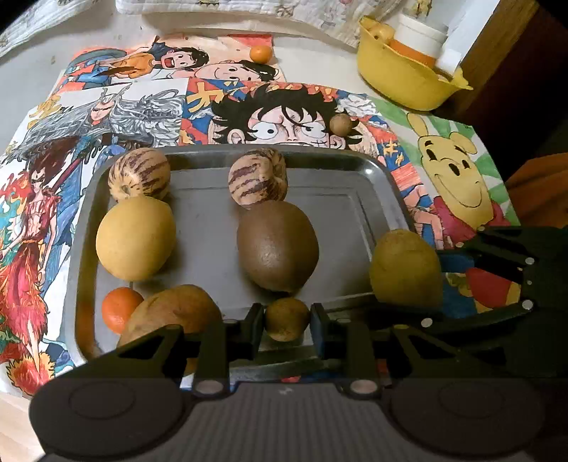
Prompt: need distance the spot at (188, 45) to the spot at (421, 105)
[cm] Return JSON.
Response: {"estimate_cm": 39.1}

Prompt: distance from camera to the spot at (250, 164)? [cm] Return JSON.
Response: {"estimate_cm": 18.7}

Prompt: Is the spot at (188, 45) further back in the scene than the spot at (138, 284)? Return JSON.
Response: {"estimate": true}

